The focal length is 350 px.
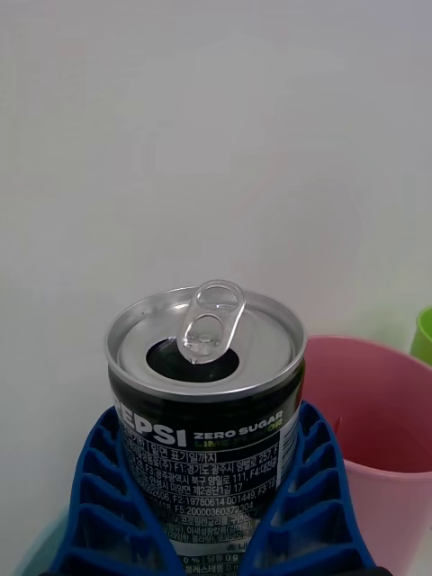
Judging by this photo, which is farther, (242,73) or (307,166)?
(307,166)

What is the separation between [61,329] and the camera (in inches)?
8.84

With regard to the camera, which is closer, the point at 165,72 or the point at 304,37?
the point at 165,72

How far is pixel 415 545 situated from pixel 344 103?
355mm

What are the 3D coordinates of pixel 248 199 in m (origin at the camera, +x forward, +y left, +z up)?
(0.261, -0.025, 0.067)

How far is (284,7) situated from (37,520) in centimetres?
40.3

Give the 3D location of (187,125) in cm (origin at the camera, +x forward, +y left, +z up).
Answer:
(22.3, 1.7, 10.4)

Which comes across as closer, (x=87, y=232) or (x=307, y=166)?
(x=87, y=232)

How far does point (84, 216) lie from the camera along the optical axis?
0.694ft

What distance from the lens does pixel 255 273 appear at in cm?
28.8

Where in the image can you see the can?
(210, 423)

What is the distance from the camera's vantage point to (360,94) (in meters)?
0.281

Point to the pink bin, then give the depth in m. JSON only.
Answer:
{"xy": [379, 432], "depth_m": 0.353}

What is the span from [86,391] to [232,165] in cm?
18.8

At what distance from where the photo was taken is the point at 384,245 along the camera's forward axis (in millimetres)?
372

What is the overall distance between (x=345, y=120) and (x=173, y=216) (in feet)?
0.542

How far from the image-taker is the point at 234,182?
25.0 centimetres

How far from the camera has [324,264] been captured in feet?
1.087

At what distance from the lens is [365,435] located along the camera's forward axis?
0.364 meters
